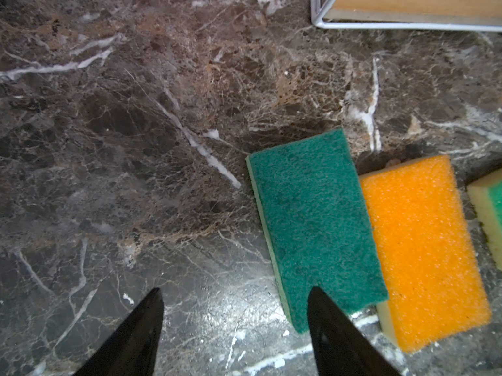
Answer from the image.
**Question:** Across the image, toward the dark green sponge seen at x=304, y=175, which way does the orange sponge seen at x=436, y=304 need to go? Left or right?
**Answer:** left

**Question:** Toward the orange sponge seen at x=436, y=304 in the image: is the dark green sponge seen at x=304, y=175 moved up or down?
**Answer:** down

